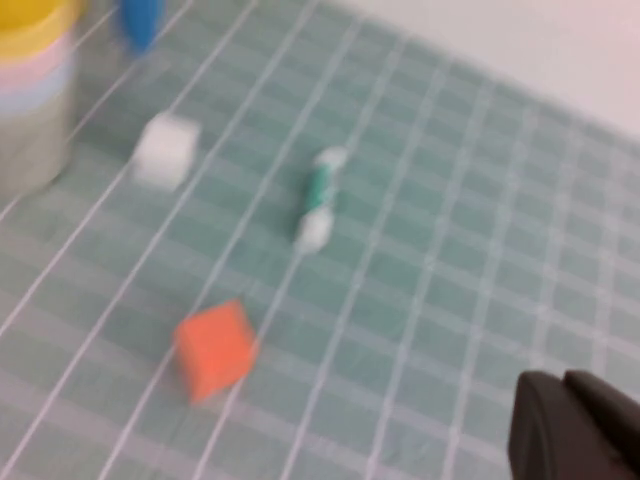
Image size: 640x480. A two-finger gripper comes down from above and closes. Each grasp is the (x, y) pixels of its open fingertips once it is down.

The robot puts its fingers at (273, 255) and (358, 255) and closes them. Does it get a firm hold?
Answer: No

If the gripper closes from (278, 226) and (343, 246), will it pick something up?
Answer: Yes

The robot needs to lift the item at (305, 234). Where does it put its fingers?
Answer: [[295, 189], [344, 205]]

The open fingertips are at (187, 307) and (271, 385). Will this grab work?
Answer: Yes

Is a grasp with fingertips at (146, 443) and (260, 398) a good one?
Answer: No

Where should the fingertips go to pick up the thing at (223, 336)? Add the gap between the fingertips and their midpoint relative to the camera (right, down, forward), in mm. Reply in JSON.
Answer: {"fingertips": [[165, 375], [253, 340]], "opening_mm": 60, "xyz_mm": [-64, 70, 386]}

